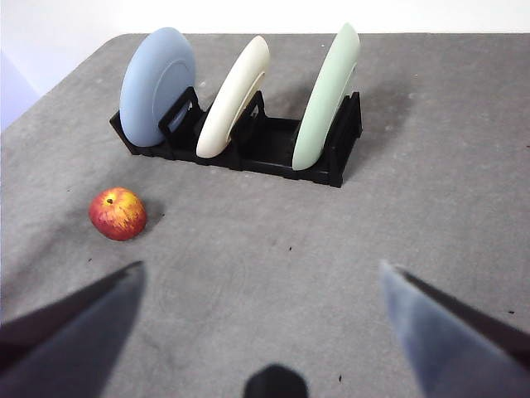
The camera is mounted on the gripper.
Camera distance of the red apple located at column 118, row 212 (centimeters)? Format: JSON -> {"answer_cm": 51.6}
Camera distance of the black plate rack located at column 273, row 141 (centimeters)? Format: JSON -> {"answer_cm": 61.2}
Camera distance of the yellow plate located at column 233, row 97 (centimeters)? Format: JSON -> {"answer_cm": 47.6}
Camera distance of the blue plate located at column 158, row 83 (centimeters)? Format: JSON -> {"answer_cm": 54.5}
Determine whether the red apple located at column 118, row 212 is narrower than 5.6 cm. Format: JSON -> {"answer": false}
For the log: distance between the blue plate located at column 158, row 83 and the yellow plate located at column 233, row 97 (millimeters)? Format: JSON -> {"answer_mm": 140}
